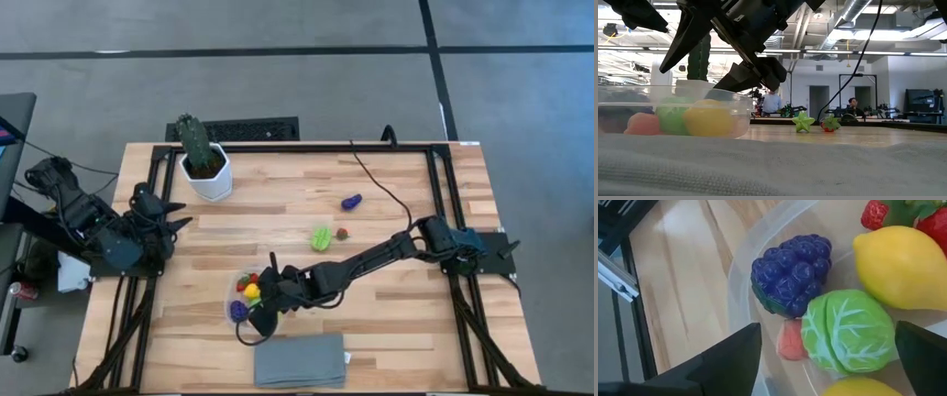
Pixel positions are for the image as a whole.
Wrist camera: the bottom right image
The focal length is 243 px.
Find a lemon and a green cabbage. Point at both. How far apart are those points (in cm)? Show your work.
Lemon: at (906, 266), depth ≈ 11.8 cm
Green cabbage: at (848, 331), depth ≈ 11.9 cm
Gap in the image plane ≈ 4.2 cm
Depth gap = 11.9 − 11.8 = 0.1 cm
Total distance = √(gap in the image plane² + depth gap²) = √(4.2² + 0.1²) = 4.2 cm
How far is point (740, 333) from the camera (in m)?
0.092
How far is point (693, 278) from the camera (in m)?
0.259
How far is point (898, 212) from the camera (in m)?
0.138
